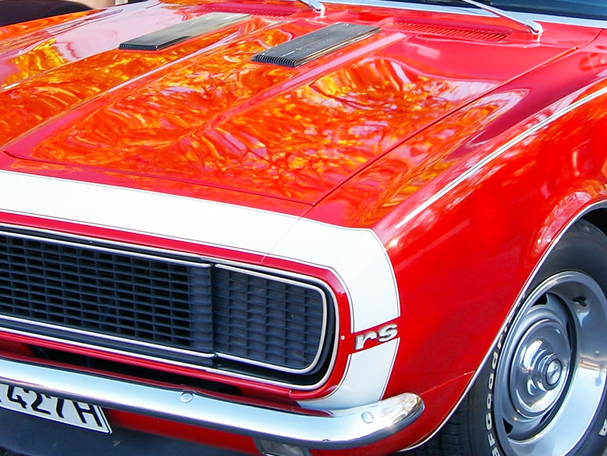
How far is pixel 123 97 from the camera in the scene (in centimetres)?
279

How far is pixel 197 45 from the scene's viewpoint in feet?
10.7

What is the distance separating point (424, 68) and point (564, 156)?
53 centimetres

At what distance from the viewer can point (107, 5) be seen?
18.9ft

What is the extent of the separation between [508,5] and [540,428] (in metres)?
1.41

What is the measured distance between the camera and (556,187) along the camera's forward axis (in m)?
2.64

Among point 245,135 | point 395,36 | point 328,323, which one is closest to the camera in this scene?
point 328,323

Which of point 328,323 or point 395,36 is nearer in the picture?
point 328,323

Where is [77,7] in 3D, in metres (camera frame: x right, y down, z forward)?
(-1.19, -1.16, 5.50)

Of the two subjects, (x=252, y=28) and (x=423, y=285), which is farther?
(x=252, y=28)

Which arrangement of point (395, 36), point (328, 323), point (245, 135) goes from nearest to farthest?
point (328, 323) → point (245, 135) → point (395, 36)

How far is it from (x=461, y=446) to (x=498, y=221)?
1.74ft

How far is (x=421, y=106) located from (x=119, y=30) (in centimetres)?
130

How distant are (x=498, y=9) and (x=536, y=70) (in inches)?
21.1

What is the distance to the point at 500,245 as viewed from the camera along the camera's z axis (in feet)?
7.91

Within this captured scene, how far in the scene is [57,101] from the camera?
110 inches

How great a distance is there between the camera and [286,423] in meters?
2.17

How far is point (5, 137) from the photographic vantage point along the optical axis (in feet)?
8.46

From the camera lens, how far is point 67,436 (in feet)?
8.19

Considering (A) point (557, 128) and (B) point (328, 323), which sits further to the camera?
(A) point (557, 128)

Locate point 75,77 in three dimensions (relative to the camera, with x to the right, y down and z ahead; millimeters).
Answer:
(-652, -429, 2995)

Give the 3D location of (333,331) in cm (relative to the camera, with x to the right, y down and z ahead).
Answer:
(6, 20, 211)

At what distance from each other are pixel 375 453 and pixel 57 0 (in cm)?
381
